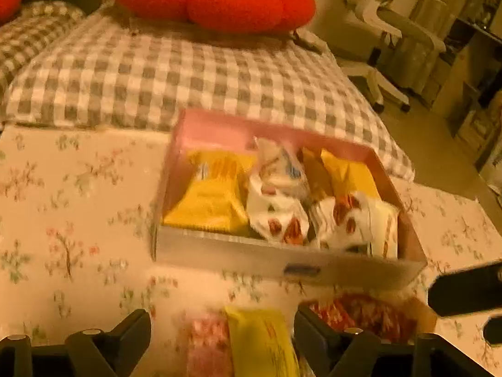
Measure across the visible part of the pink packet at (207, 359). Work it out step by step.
Real span ≈ 3.0 cm
Edges: (185, 359), (232, 361)
Span in the image = √((232 - 185)² + (361 - 359)²) = 47 px
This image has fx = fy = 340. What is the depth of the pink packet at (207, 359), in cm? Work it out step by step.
Distance = focal length · real span / span in the image = 340 · 3.0 / 47 = 21.7 cm
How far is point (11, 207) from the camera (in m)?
0.275
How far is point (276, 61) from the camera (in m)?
0.469
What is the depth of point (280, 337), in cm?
21.8
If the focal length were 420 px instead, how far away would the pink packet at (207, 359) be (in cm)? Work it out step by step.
Distance = focal length · real span / span in the image = 420 · 3.0 / 47 = 26.8 cm
